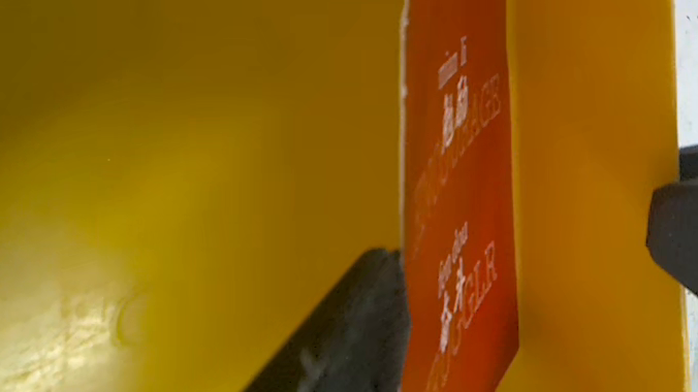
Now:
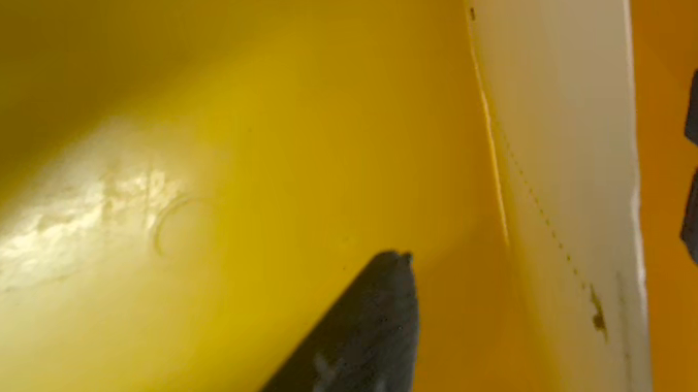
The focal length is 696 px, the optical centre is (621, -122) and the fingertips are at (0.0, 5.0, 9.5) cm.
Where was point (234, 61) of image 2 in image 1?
[176, 158]
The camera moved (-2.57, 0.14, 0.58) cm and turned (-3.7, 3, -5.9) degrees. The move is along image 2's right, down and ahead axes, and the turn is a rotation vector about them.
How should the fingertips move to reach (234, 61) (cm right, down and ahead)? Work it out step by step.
Match in image 1: (176, 158)
Lens distortion: small
Corrected for the turn = (176, 158) rotated by (3.7, -3, 5.9) degrees = (108, 67)
Parallax in x = 108 - 234 = -126 px
Pixels from centre = 108 - 621 = -513 px
Depth = (focal length * move right - pixels from centre * move ahead) / parallax = (696 * (-2.57) - (-513) * 0.58) / (-126) = (-1788.72 - (-297.54)) / (-126) = -1491.18 / (-126) = 11.8 cm
Right of the camera ≈ -6.6 cm
Down from the camera ≈ 2.9 cm
From the fingertips = (right, down, depth) - fingertips = (-6.6, 2.9, 11.8) - (0.0, 5.0, 9.5) = (-6.6, -2.1, 2.3) cm
Would closing now pinch that exact spot? no
